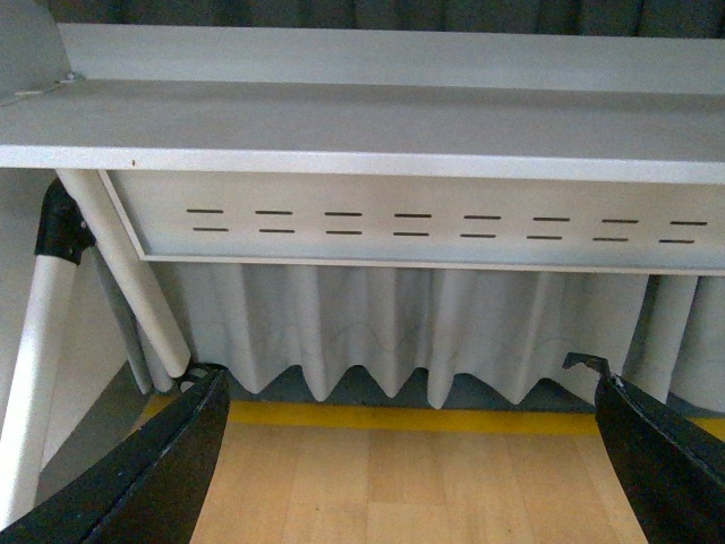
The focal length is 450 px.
1. Check if point [249, 243] is closer to camera than point [216, 379]. Write 1 for yes and 0 for no.
0
2. Is point [303, 364] less than 200 centimetres from the camera? Write 1 for yes and 0 for no.
1
3. Check the photo: how much farther is point [242, 385] than point [492, 499], in centimetres? Tell me briefly.
14.7 centimetres farther.
4. Tell me: point [500, 364] or point [173, 337], which is nearer the camera? Tell me briefly.
Point [173, 337], by the look of it.
5. Estimate the distance that separates point [303, 364] and point [242, 385]. Measure in centimetres. Tell me briefly.
Just about 14.6 centimetres.
6. Point [492, 499] is how far from point [249, 243], in centimetres? Tell me briefly.
Roughly 53.7 centimetres.
7. How long would a straight line from point [173, 337] to point [500, 364] be, in centimetres? Answer in a sentence.
It's about 55.7 centimetres.
